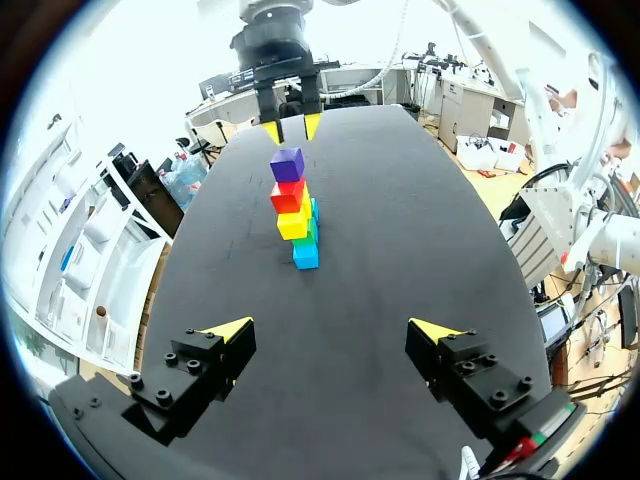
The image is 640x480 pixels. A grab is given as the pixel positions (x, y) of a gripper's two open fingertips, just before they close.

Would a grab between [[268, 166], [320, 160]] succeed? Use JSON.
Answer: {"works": false, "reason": "blocked"}

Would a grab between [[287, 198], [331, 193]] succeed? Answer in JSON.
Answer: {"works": false, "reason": "misses"}

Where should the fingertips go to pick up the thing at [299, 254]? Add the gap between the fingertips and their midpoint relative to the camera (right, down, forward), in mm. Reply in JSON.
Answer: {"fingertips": [[260, 185], [318, 177]], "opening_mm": 76, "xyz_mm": [-51, -78, 247]}

